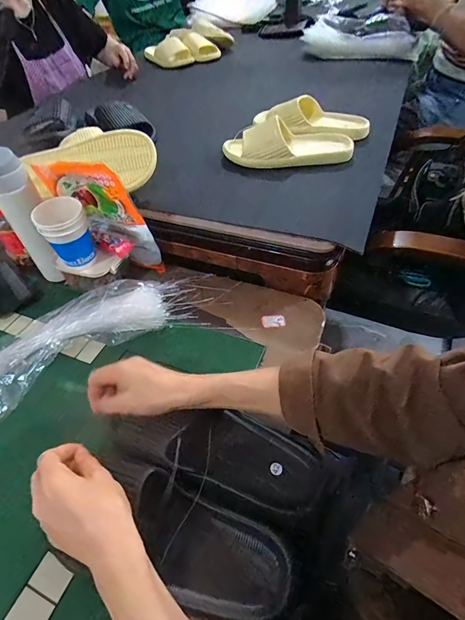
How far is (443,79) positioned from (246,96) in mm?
672

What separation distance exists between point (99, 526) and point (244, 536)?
14.2 centimetres

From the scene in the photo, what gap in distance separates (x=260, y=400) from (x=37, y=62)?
4.344 ft

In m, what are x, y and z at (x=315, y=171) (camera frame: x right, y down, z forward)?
(0.161, -0.268, 0.662)

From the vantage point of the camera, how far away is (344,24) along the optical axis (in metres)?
1.116

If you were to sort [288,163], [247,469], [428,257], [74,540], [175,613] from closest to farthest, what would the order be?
1. [175,613]
2. [74,540]
3. [247,469]
4. [288,163]
5. [428,257]

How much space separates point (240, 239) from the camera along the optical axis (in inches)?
22.16

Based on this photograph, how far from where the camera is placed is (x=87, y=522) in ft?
0.907

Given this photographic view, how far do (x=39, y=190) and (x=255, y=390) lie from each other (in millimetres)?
494

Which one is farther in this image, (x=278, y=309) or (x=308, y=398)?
(x=278, y=309)

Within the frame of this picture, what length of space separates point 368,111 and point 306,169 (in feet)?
2.803

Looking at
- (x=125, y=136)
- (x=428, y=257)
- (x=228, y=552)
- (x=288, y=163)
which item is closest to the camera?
(x=228, y=552)

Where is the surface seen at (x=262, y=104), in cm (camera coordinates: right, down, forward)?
(11.6, -79.2, 131.7)

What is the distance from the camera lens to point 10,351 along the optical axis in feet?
1.675

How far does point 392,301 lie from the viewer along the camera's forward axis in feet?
3.092

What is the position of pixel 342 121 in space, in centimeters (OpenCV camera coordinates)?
(23.8, -41.1, 74.2)

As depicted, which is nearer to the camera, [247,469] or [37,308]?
[247,469]

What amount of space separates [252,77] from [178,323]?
112.4 cm

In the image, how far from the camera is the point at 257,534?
338 millimetres

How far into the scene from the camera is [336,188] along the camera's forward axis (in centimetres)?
65.9

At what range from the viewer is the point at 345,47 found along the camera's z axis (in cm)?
114.7

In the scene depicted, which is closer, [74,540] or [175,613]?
[175,613]

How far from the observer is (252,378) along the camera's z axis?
36.8cm
